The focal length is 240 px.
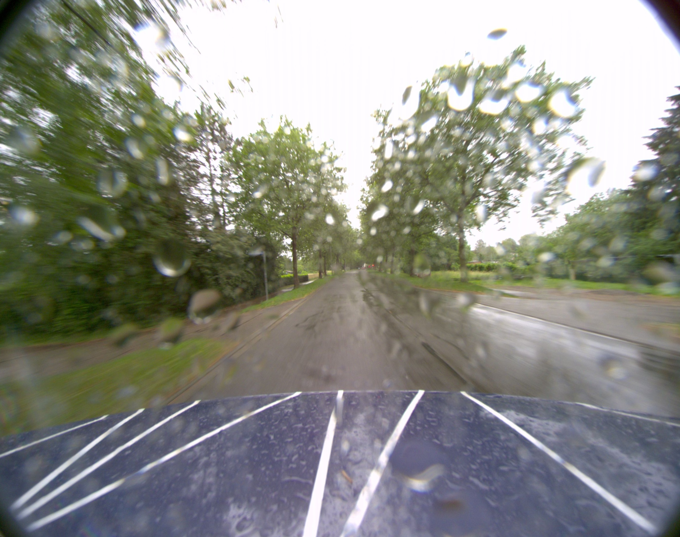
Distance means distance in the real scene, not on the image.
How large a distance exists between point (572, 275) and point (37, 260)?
42844 mm

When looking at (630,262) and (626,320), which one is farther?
(630,262)

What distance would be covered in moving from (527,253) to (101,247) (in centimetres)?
6644

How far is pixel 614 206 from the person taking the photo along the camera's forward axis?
33290 mm

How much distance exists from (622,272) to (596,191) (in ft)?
151

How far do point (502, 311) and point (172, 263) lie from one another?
1598 centimetres

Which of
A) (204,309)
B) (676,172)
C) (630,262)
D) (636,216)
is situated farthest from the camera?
(636,216)

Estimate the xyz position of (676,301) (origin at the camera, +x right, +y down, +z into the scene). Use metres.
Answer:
(18.44, 1.64, 13.15)

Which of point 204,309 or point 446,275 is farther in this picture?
point 446,275

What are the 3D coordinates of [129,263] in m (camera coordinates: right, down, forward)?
(-11.29, -0.43, 12.75)

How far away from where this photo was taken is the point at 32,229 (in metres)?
10.4

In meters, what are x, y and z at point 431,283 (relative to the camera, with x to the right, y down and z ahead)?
(6.79, 0.93, 18.05)

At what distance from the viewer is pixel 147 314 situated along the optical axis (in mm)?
13516

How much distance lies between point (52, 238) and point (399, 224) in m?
31.2

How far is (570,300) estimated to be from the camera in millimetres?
12769

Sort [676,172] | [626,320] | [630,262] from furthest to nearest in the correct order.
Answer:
[676,172] > [630,262] > [626,320]

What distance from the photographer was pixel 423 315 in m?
8.12

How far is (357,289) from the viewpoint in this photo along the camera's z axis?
60.5 ft

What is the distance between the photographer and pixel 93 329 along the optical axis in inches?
491

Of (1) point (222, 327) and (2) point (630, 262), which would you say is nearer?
(1) point (222, 327)

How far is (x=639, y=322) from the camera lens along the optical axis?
677 centimetres

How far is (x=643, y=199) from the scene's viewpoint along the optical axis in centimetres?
2726

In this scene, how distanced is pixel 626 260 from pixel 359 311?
99.9 ft
